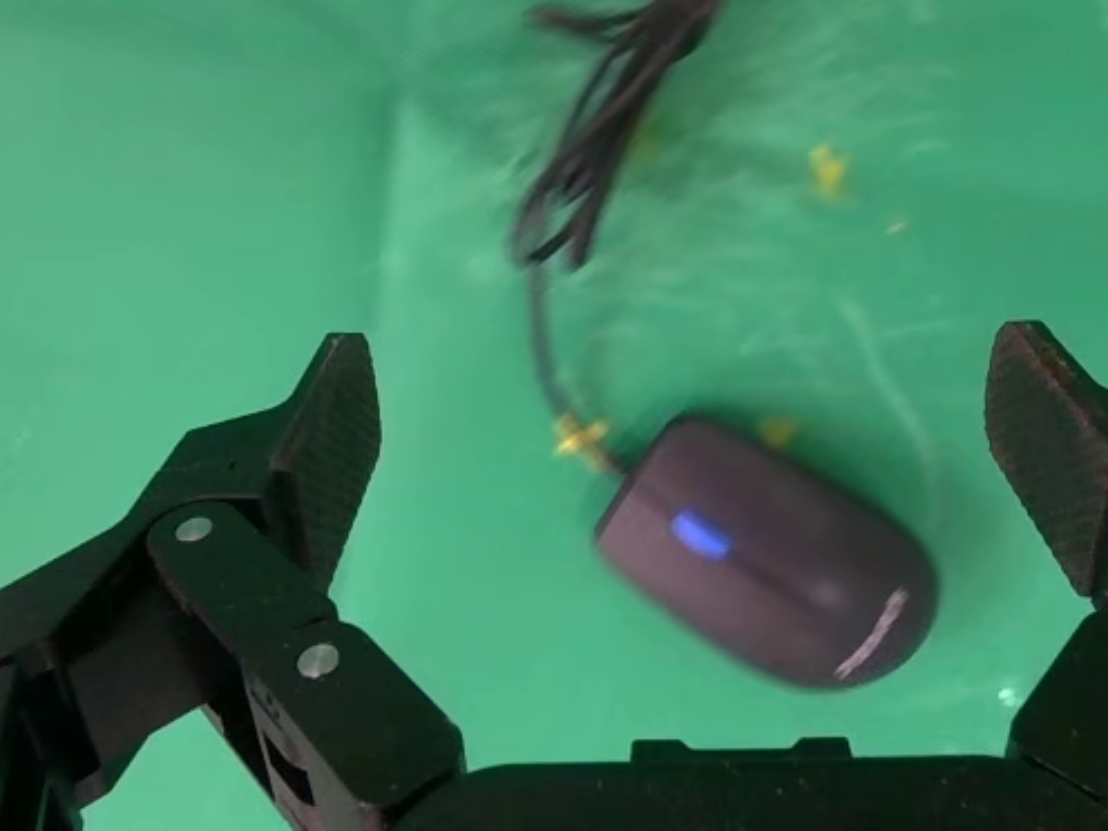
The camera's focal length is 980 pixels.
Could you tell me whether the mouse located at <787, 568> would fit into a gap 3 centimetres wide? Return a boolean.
False
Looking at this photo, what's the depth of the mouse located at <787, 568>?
Around 0.290 metres.
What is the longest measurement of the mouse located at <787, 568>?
Around 0.106 metres.
